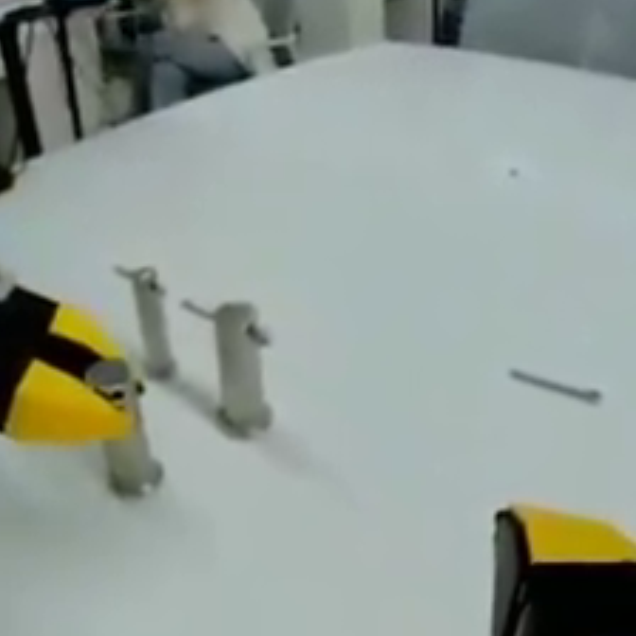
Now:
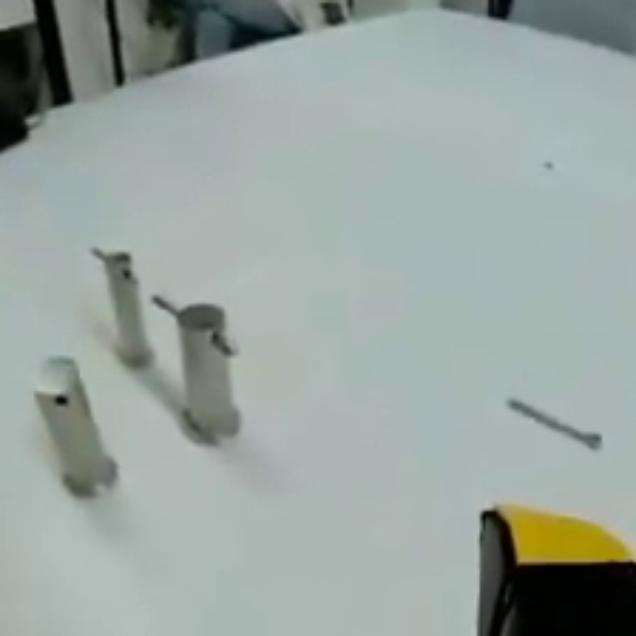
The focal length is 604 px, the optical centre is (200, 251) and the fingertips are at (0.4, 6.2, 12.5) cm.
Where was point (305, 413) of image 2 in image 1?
[328, 403]
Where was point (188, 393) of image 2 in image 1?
[223, 391]
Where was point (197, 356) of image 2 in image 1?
[231, 353]
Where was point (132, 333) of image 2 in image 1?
[157, 347]
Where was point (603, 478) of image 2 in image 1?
[605, 428]
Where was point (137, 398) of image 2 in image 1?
[170, 402]
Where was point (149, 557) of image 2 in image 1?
[189, 550]
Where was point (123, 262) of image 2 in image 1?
[149, 275]
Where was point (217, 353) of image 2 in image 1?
[252, 346]
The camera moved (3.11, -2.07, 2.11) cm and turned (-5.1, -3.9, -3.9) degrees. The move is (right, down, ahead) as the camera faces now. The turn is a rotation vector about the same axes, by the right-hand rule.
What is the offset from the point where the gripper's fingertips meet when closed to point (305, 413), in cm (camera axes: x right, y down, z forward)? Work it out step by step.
Match in image 1: (328, 403)
Lens distortion: small
With the camera's turn undone = (328, 403) rotated by (5.1, 3.9, 3.9) degrees = (360, 359)
Shift in x = 360 - 305 = 55 px
Pixels from centre = 360 - 200 = 160 px
Depth = (focal length · move right - pixels from centre · move ahead) / shift = (604 · 3.11 - 160 · 2.11) / 55 = (1878.44 - 337.6) / 55 = 1540.84 / 55 = 28.0 cm
Right of the camera ≈ 5.0 cm
Down from the camera ≈ 7.7 cm
From the fingertips = (right, down, depth) - fingertips = (5.0, 7.7, 28.0) - (0.4, 6.2, 12.5) = (4.6, 1.5, 15.5) cm
Would the fingertips close on that exact spot? no
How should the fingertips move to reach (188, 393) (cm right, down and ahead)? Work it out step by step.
Match in image 1: (223, 391)
Lens distortion: small
With the camera's turn undone = (223, 391) rotated by (5.1, 3.9, 3.9) degrees = (256, 338)
Shift in x = 256 - 188 = 68 px
Pixels from centre = 256 - 200 = 56 px
Depth = (focal length · move right - pixels from centre · move ahead) / shift = (604 · 3.11 - 56 · 2.11) / 68 = (1878.44 - 118.16) / 68 = 1760.28 / 68 = 25.9 cm
Right of the camera = (x - centre x) · depth / focal length = (188 - 200) · 25.9 / 604 = -0.5 cm
Down from the camera = (y - centre y) · depth / focal length = (393 - 251) · 25.9 / 604 = 6.1 cm
From the fingertips = (right, down, depth) - fingertips = (-0.5, 6.1, 25.9) - (0.4, 6.2, 12.5) = (-0.9, -0.1, 13.4) cm
Would the fingertips close on that exact spot? no
